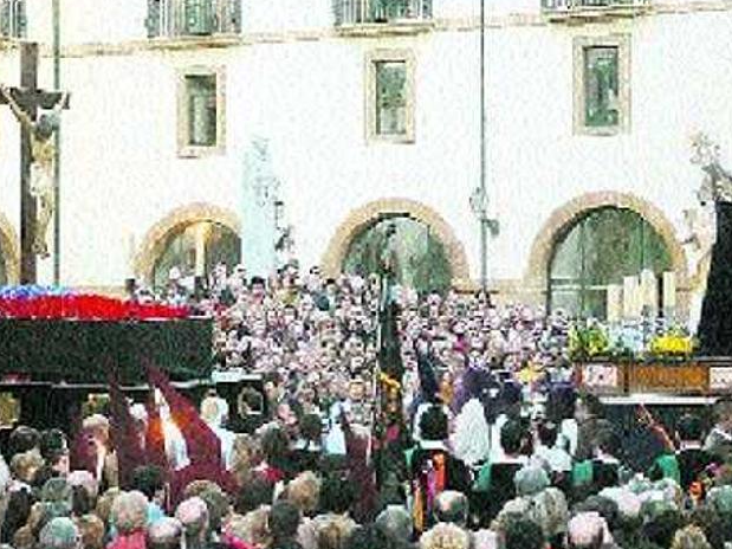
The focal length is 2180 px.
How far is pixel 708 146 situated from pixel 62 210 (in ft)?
50.2

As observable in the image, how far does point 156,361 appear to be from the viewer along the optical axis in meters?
18.9

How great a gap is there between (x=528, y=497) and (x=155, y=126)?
31.0m

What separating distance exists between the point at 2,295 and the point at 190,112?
2051 cm

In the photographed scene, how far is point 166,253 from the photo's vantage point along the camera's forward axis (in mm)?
40551

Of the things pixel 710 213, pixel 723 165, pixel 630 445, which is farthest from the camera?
pixel 723 165

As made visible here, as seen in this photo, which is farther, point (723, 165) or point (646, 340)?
point (723, 165)

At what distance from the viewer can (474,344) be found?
2621 cm

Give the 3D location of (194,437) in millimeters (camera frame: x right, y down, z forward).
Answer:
(-915, 868, 11651)

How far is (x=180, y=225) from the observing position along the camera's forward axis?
131ft

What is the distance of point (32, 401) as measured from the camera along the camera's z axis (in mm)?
18534

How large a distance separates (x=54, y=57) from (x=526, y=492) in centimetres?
3080

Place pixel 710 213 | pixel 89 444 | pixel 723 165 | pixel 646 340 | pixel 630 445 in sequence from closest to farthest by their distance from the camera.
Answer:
pixel 89 444
pixel 630 445
pixel 646 340
pixel 710 213
pixel 723 165

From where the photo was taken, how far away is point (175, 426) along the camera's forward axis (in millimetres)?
12275

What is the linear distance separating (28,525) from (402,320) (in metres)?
18.0

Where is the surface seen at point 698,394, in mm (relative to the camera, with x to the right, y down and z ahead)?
(3072, 1110, 20195)

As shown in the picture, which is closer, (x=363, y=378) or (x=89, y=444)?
(x=89, y=444)

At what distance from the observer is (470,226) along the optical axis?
123ft

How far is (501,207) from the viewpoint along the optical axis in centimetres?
3745

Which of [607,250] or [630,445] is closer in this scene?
[630,445]

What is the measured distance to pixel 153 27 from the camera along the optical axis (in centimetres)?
4069

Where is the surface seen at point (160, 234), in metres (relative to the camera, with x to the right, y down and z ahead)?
(-3.78, -0.73, 40.08)

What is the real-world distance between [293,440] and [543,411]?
395cm
